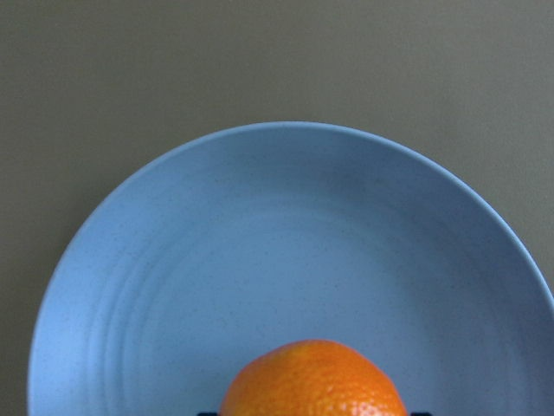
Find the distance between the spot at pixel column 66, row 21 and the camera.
22.2 cm

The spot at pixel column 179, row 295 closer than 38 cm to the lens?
yes

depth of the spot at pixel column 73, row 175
21.5 cm

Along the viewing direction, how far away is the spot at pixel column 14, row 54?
22.5 cm

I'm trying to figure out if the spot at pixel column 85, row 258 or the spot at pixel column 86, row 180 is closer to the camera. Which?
the spot at pixel column 85, row 258

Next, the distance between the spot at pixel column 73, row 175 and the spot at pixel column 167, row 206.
6.6 cm

